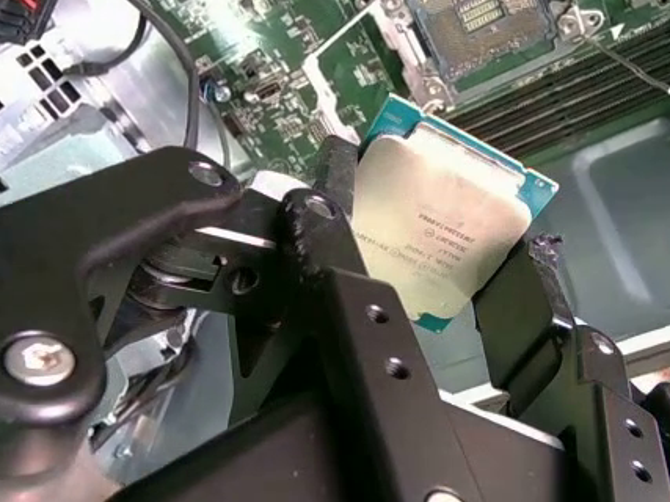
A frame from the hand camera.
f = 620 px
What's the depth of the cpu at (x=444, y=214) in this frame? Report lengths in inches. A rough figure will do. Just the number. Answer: 6
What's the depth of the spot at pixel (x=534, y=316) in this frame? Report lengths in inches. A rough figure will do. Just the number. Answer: 5
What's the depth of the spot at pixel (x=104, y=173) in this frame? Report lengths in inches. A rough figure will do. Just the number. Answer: 4
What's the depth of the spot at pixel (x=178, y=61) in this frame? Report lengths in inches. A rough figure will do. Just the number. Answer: 13
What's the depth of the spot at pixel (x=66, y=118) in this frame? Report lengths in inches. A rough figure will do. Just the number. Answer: 12
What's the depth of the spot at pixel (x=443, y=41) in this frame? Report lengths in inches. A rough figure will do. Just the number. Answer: 12
